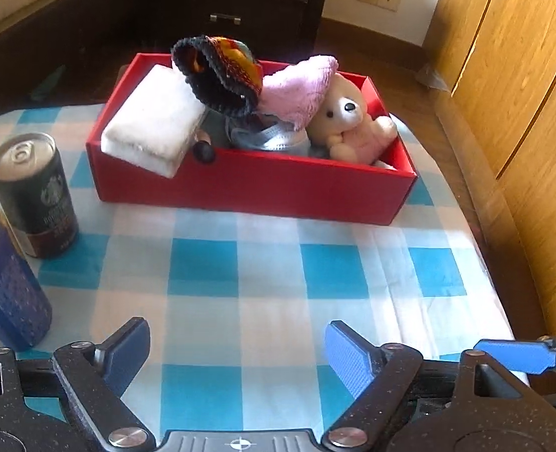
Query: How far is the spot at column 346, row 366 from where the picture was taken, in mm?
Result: Its depth is about 117 millimetres.
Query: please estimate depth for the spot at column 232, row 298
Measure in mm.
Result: I'd say 283 millimetres.
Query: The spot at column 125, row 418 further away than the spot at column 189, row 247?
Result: no
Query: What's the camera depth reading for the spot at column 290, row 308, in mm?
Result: Depth: 287 millimetres.
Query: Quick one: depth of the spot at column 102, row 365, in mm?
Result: It's roughly 89 millimetres from the lens.
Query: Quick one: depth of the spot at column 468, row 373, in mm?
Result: Depth: 80 millimetres.
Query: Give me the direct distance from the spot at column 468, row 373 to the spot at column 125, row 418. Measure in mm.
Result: Looks like 81 millimetres.
